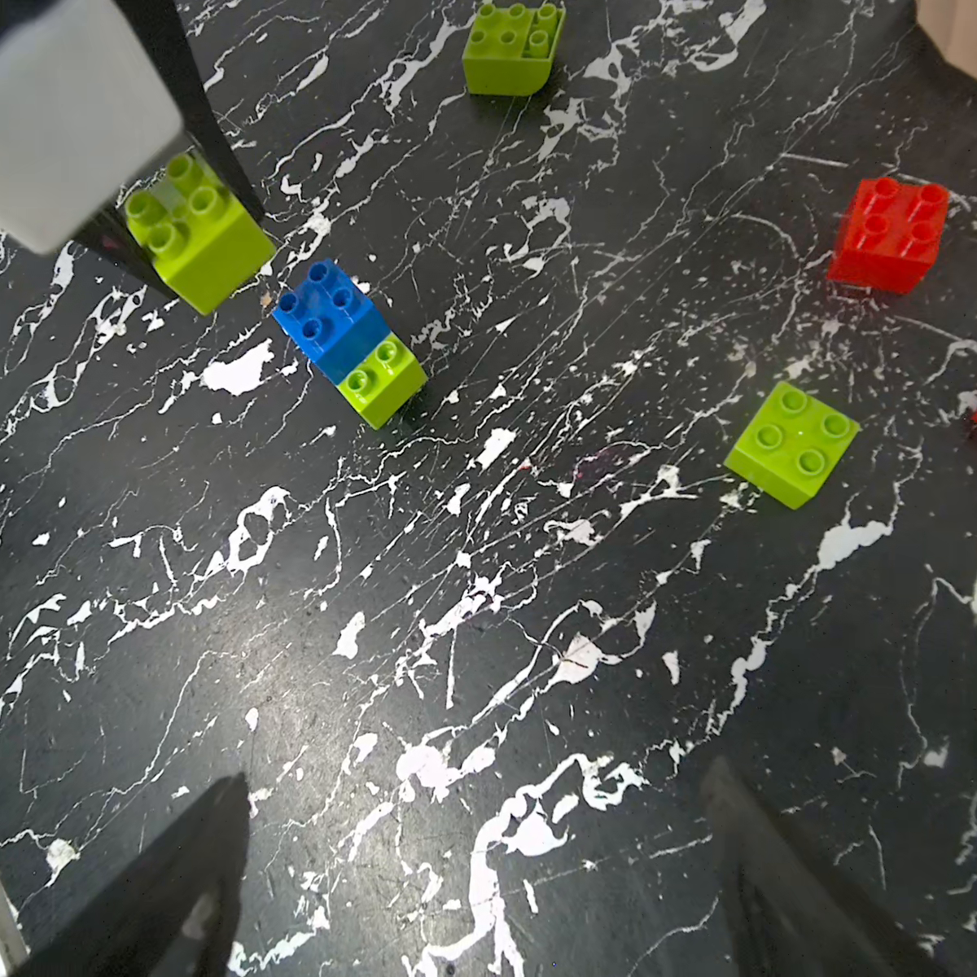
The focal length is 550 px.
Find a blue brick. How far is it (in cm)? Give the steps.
Pixel: (333, 320)
Endpoints: (301, 349), (360, 291)
Apparent size = sqrt((360 - 301)^2 + (349 - 291)^2) = 83 px
True size ≈ 3.1 cm
Distance from the camera = focal length * true size / apparent size = 550 * 3.1 / 83 = 20.5 cm
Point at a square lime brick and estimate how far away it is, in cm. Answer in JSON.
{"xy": [789, 449], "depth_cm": 20.1}
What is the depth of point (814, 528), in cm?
21.1
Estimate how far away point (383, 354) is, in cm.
22.2
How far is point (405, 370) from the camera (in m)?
0.222
